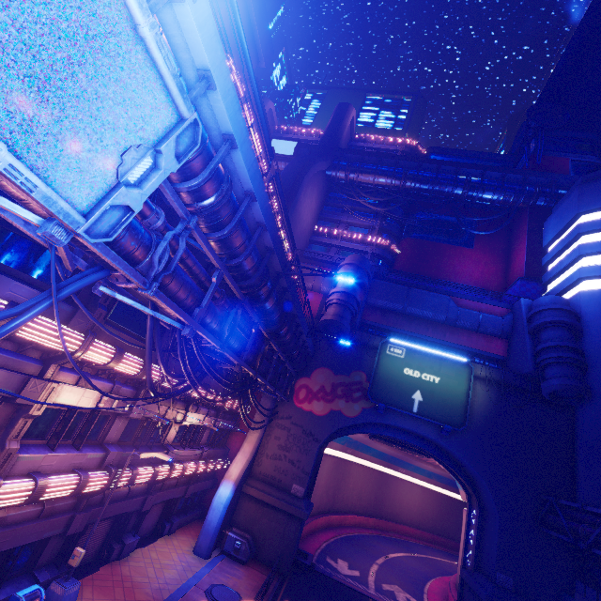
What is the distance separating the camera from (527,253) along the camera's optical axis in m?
35.4

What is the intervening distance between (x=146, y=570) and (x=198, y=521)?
8988 millimetres

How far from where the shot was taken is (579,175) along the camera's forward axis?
39.6 metres

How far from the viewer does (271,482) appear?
23.6 metres

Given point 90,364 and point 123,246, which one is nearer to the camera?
point 123,246

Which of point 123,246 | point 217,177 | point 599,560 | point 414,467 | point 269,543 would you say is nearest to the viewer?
point 123,246

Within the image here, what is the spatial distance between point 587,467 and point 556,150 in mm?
42055

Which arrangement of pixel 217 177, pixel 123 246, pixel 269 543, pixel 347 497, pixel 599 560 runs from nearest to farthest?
pixel 123 246 → pixel 217 177 → pixel 599 560 → pixel 269 543 → pixel 347 497

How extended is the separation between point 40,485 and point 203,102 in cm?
1280

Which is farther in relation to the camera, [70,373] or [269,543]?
[269,543]

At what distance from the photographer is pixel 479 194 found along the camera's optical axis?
39.6 metres

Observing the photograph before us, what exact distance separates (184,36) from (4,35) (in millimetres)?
3715

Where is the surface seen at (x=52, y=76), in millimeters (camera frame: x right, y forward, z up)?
(-3164, 3828, 2853)

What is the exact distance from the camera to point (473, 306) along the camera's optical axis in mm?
29703

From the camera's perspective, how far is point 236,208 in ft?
30.9

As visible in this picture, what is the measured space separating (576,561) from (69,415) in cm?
3054

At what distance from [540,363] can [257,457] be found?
22943 millimetres

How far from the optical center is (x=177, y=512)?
2178 centimetres

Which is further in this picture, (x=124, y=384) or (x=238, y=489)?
(x=238, y=489)

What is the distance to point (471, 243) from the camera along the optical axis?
4262 centimetres

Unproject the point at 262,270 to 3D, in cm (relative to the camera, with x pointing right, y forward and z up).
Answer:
(-154, 1216, 120)

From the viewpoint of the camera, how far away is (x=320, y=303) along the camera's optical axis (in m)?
31.9

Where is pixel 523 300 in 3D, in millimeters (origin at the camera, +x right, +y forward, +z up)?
(20225, 27250, -43)
